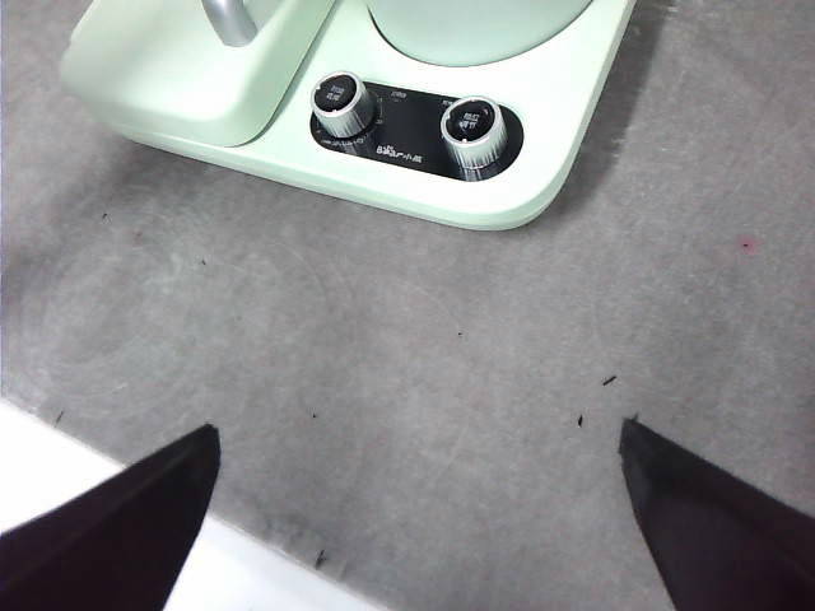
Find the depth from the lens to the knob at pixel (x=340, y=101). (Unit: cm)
33.1 centimetres
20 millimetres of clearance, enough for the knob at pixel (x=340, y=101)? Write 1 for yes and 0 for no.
0
